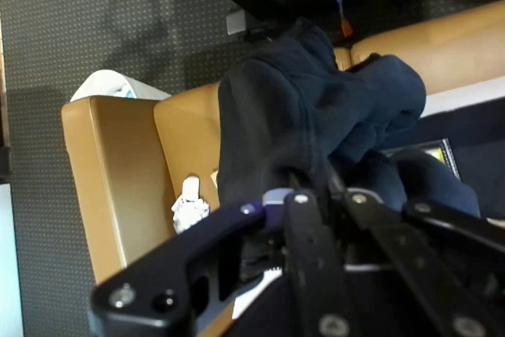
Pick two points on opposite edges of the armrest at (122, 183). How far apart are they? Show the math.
Real size ≈ 26.7 cm
Edge pixels: (77, 192), (169, 175)
Apparent size = sqrt((169 - 77)^2 + (192 - 175)^2) = 94 px
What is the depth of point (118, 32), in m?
1.690
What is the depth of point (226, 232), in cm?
11.0
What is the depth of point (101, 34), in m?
1.724
